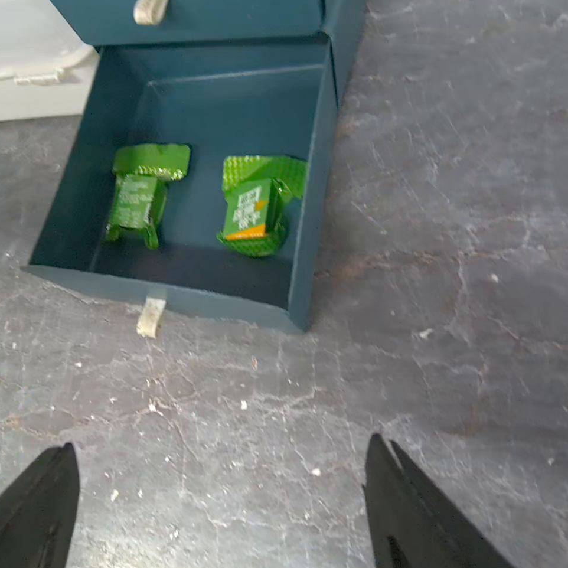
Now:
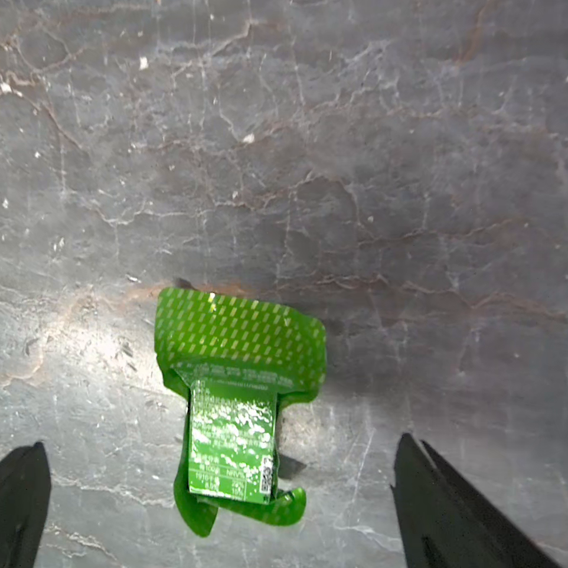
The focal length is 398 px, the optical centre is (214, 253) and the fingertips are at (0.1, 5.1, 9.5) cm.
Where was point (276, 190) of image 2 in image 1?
[338, 517]
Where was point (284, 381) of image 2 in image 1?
out of view
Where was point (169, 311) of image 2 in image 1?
out of view
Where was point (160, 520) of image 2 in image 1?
out of view
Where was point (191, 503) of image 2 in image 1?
out of view
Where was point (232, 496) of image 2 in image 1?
out of view
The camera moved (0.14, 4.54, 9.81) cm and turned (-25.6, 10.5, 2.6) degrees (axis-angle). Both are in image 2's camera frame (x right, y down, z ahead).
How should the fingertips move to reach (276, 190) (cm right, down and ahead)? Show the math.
Match in image 1: (338, 517)
Lens distortion: small, but non-square pixels can throw off triangulation
Depth by eye ≈ 15.5 cm
Right of the camera ≈ 2.4 cm
Down from the camera ≈ -2.3 cm
Offset = (right, down, depth) - fingertips = (2.4, -2.3, 15.5) - (0.1, 5.1, 9.5) = (2.3, -7.4, 6.0) cm
Would closing now pinch that exact spot? no
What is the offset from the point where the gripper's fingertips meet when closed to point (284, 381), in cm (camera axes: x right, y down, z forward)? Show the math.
Match in image 1: out of view, so can't triangulate
Depth by eye ≈ 13.8 cm
Right of the camera ≈ 2.4 cm
Down from the camera ≈ 4.1 cm
Offset = (right, down, depth) - fingertips = (2.4, 4.1, 13.8) - (0.1, 5.1, 9.5) = (2.3, -1.0, 4.3) cm
Would closing now pinch that exact spot? no
